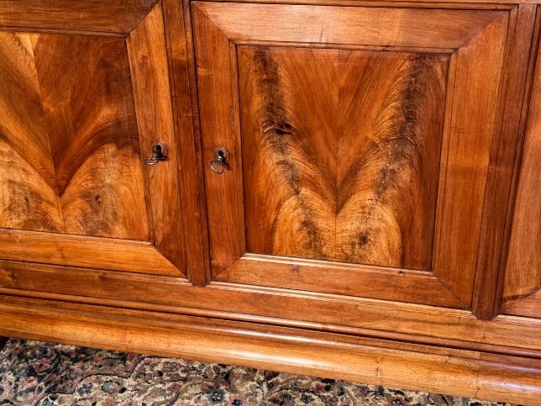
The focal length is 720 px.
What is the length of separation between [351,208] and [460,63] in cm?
28

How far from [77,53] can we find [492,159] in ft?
2.03

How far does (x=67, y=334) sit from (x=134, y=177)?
14.1 inches

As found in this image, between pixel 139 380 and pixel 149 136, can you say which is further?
pixel 139 380

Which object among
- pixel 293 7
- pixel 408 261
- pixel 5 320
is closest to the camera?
pixel 293 7

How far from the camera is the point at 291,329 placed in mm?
1219

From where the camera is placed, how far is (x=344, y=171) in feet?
3.47

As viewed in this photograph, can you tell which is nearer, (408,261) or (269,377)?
(408,261)

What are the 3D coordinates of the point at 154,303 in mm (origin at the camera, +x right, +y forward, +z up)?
(-199, 1255, -169)

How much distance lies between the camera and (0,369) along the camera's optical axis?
1385mm

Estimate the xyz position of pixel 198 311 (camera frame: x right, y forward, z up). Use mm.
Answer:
(-121, 1238, -181)

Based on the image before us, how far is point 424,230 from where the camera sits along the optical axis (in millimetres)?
1082

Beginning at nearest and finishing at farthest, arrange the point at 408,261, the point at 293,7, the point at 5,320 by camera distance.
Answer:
the point at 293,7, the point at 408,261, the point at 5,320

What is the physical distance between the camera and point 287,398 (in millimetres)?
1297

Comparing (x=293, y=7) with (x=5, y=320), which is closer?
(x=293, y=7)

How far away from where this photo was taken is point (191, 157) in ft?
3.60

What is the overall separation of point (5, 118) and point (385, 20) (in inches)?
24.5

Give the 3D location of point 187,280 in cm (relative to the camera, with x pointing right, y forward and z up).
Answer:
(-14, 121, -13)

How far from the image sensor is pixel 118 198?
1172 millimetres

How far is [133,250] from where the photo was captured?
1.21m

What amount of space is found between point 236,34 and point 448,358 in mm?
615

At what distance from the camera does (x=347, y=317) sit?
3.87 ft

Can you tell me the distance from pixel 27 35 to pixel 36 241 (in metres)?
0.37
